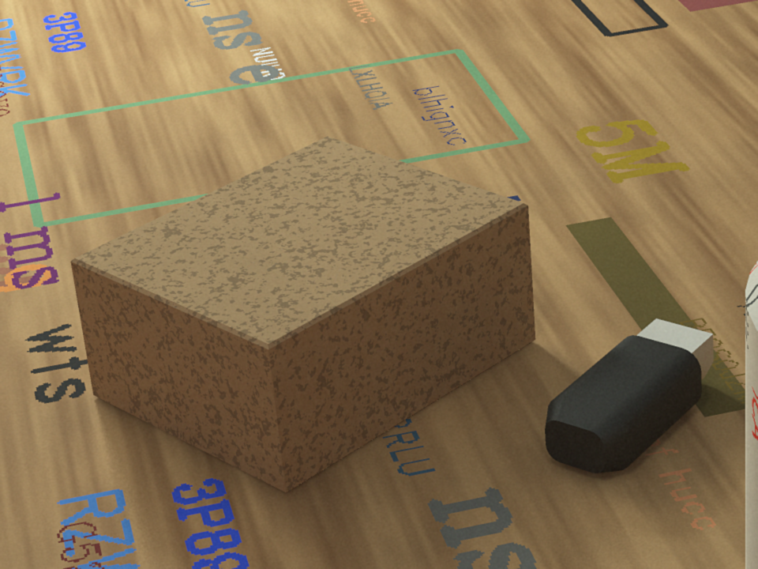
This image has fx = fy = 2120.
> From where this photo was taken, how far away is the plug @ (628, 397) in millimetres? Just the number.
480
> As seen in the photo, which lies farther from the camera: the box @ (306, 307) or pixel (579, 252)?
pixel (579, 252)
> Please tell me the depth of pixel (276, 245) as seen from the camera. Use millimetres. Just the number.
509
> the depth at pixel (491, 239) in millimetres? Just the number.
511
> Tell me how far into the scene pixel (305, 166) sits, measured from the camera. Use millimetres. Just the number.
547
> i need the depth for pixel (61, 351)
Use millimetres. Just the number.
552
